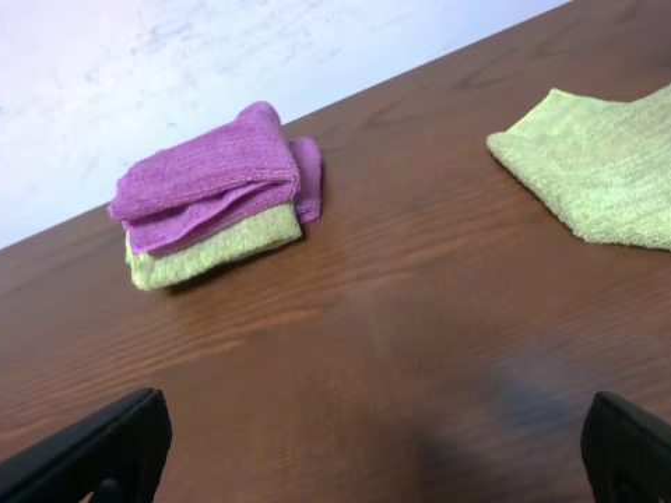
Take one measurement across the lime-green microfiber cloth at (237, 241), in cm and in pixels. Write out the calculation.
Actual size ≈ 14.1 cm
Edge pixels: (130, 266), (299, 227)
Apparent size = √((299 - 130)² + (266 - 227)²) = 173 px
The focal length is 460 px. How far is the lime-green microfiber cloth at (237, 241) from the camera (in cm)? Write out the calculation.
Depth = focal length × actual size / apparent size = 460 × 14.1 / 173 = 37.5 cm
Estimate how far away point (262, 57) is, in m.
0.558
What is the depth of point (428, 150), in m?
0.436
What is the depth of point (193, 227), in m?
0.360
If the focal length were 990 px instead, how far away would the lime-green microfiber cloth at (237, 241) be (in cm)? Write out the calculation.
Depth = focal length × actual size / apparent size = 990 × 14.1 / 173 = 80.7 cm
